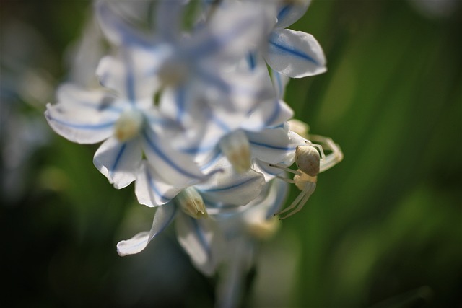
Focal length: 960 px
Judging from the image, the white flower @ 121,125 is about 26 mm long.
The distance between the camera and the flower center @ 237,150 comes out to 151 mm.
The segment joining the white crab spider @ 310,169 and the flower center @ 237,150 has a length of 16 mm.
